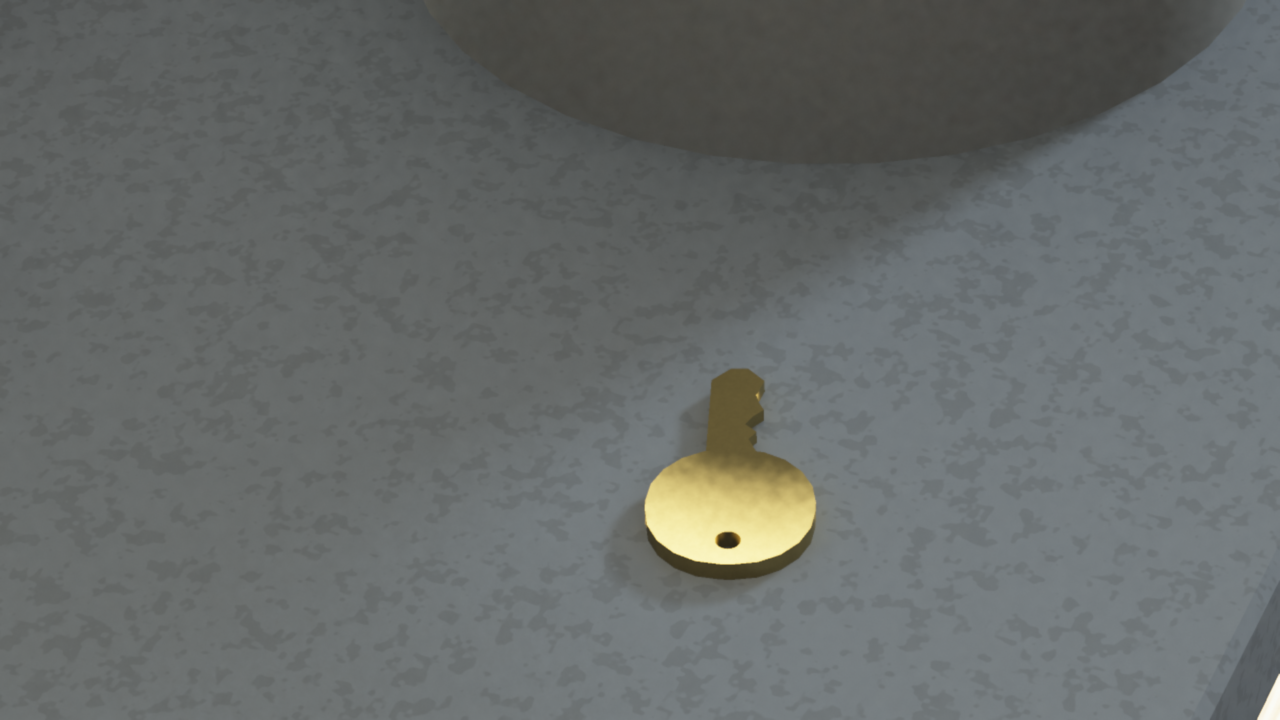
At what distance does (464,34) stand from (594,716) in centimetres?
17.0

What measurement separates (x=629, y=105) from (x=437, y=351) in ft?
0.21

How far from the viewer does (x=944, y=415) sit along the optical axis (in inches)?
21.46

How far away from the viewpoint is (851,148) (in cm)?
59.5

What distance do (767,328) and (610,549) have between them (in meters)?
0.06

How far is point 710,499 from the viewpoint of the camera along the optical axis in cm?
52.7

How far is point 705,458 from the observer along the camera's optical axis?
0.53 m

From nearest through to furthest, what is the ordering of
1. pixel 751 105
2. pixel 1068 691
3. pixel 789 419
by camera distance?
pixel 1068 691 < pixel 789 419 < pixel 751 105

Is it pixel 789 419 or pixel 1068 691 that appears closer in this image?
pixel 1068 691

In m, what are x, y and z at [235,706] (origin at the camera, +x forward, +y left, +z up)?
(0.502, 0.059, -0.050)

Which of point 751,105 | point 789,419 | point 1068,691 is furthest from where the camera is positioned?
point 751,105

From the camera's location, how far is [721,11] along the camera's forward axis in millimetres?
580

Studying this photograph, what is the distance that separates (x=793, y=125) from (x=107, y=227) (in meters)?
0.12

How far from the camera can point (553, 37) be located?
60.2cm

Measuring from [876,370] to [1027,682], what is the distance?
0.07 m

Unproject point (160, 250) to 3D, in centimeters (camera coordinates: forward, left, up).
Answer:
(58.6, 8.2, 1.9)

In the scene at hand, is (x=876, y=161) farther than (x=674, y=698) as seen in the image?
Yes

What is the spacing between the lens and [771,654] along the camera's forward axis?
506 mm

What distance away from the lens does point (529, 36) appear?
60.6cm

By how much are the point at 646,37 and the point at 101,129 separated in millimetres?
101

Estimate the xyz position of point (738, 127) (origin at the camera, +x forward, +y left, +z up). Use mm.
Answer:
(595, -17, 40)

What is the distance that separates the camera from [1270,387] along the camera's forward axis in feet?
1.80
